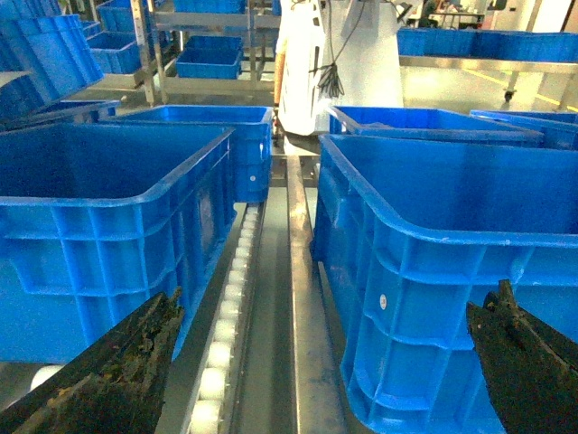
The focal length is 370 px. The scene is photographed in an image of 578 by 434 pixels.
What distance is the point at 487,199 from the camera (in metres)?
0.550

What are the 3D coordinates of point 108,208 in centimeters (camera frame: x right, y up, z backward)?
(-13.2, 1.2, -25.5)

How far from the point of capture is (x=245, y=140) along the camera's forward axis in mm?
709

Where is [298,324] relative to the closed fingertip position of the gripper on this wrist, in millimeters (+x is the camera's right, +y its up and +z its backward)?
(-8, -78, -273)

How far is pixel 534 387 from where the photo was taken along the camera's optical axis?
0.258 ft

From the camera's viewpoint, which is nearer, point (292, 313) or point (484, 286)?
point (484, 286)

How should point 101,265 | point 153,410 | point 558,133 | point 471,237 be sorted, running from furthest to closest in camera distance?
point 558,133, point 101,265, point 471,237, point 153,410

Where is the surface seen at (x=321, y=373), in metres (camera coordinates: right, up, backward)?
(0.021, -0.128, -0.315)

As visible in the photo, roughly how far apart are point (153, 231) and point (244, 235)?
14.60 inches

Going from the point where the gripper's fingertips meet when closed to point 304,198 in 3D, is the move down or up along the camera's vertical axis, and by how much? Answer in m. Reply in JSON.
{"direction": "up", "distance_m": 0.076}

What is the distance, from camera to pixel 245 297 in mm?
470

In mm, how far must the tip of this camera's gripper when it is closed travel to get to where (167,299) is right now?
43

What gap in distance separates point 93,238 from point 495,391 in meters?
0.260

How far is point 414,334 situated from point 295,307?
0.613 feet

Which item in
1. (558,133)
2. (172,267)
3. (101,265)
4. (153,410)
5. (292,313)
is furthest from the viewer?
(558,133)

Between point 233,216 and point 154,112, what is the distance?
49.5cm

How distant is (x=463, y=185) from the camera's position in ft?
1.771

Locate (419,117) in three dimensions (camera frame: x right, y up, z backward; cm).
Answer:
(35.1, 31.3, -104.9)

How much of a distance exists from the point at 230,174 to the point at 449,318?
510mm

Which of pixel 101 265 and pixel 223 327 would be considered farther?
pixel 223 327

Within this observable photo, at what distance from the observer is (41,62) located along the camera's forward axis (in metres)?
0.774

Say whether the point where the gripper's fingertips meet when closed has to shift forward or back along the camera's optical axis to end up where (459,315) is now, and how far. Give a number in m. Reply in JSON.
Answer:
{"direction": "forward", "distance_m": 0.114}

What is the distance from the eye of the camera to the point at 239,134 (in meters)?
0.702

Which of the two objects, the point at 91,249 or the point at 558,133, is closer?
the point at 91,249

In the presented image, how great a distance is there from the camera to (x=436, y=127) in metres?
1.046

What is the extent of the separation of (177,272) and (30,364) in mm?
160

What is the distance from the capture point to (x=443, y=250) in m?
0.202
